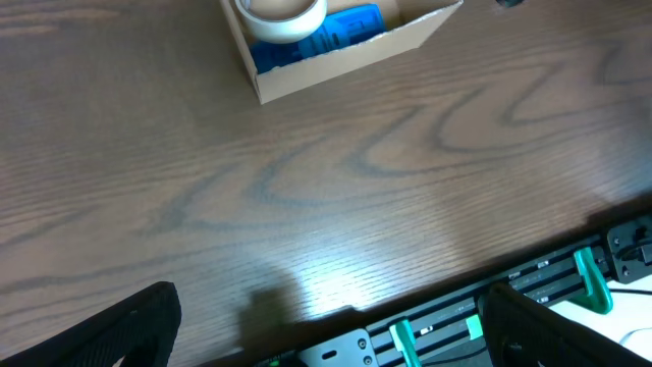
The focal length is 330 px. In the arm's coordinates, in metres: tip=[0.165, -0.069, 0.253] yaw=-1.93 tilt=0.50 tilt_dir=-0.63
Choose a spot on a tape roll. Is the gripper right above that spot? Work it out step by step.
Tape roll: at (288, 31)
Going straight down, the gripper lands at: (290, 222)
Gap right in the picture ≈ -0.007 m
Gap up in the picture ≈ 0.183 m
Picture right, in the arm's axes = (cos(yaw), sin(yaw)) = (cos(-1.93), sin(-1.93)) = (-0.352, -0.936)
Picture up, in the arm's axes = (-sin(yaw), cos(yaw)) = (0.936, -0.352)
Move = gap right × picture right + gap up × picture up = -0.007 × (-0.352, -0.936) + 0.183 × (0.936, -0.352) = (0.174, -0.058) m
New position = tip + move = (0.165, -0.069) + (0.174, -0.058) = (0.339, -0.127) m
Distance to move = √(0.174² + (-0.058)²) = 0.183 m
Lined up (within 0.02 m)? 0.183 ≥ 0.02, so no
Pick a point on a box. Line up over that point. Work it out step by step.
Box: at (399, 41)
Going straight down, the gripper lands at: (290, 222)
Gap right in the picture ≈ 0.101 m
Gap up in the picture ≈ 0.180 m
Picture right, in the arm's axes = (cos(yaw), sin(yaw)) = (cos(-1.93), sin(-1.93)) = (-0.352, -0.936)
Picture up, in the arm's axes = (-sin(yaw), cos(yaw)) = (0.936, -0.352)
Move = gap right × picture right + gap up × picture up = 0.101 × (-0.352, -0.936) + 0.180 × (0.936, -0.352) = (0.133, -0.158) m
New position = tip + move = (0.165, -0.069) + (0.133, -0.158) = (0.298, -0.227) m
Distance to move = √(0.133² + (-0.158)²) = 0.207 m
Already lined up (within 0.02 m)? 0.207 ≥ 0.02, so no
